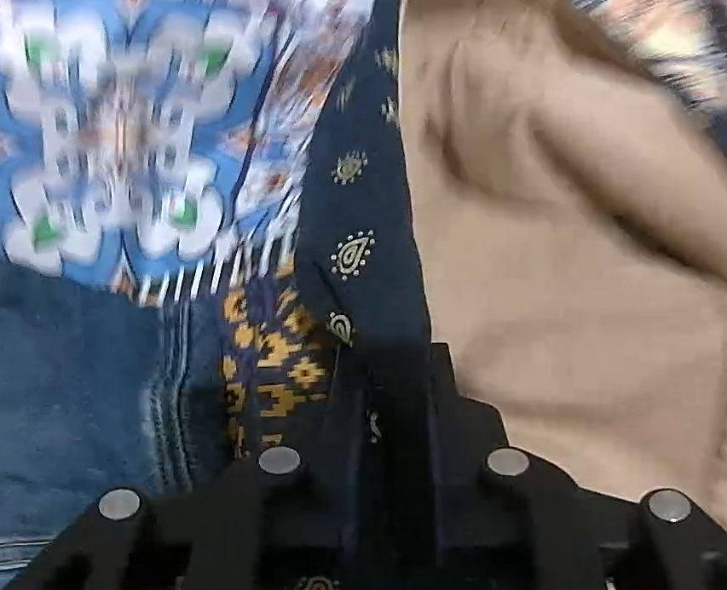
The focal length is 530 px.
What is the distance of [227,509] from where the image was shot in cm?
6.6

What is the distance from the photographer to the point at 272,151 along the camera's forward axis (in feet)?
0.692

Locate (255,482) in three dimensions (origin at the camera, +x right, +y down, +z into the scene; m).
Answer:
(-0.016, 0.027, 0.070)

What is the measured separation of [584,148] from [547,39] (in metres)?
0.046

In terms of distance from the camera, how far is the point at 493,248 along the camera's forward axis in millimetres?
152

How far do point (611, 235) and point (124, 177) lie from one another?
0.180 meters

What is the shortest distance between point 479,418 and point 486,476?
0.015m

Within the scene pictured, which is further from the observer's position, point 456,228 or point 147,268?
point 147,268

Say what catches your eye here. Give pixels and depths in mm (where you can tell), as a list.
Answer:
- patchwork bedspread (123, 124): 183 mm
- navy patterned hoodie (363, 218)
- tan-lined hood (583, 260): 143 mm

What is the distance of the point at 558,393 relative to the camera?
137 mm

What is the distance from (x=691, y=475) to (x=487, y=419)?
78mm

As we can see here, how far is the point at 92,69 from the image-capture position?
16.7cm

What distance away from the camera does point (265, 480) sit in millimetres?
71

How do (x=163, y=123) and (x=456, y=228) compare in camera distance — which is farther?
(x=163, y=123)

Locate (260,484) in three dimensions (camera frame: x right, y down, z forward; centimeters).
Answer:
(-1.5, 2.7, 7.0)

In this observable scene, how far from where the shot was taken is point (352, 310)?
0.096 m

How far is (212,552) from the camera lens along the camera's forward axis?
58mm
